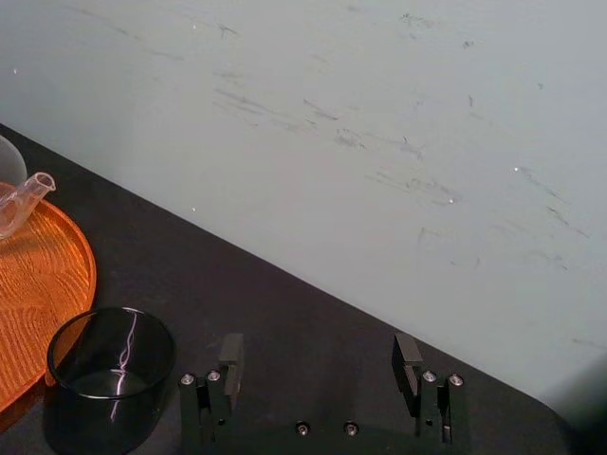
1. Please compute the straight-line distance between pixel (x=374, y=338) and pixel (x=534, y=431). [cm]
18.2 cm
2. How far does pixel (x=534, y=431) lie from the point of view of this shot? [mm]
373 mm
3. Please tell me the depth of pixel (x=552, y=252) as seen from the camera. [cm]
35.8 cm
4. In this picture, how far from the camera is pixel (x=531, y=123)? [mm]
322 mm
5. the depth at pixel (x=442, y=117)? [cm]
34.2 cm
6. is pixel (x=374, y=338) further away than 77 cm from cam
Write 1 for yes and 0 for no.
0
